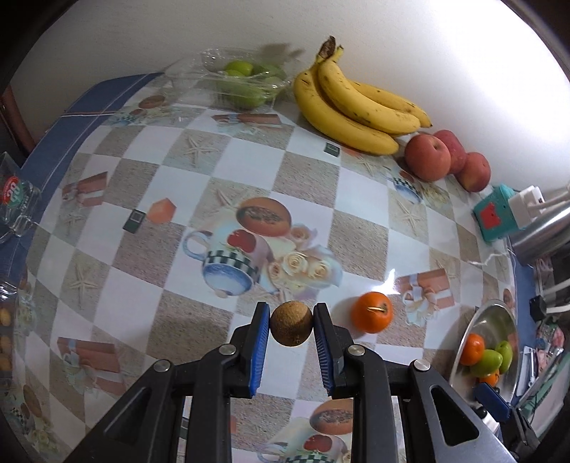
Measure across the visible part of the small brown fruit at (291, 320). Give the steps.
Actual size ≈ 2.6 cm
Opposite edges: (291, 300), (291, 347)
Size in the image = 347 − 300 = 47 px
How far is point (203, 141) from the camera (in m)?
0.219
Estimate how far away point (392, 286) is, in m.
0.201
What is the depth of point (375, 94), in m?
0.230
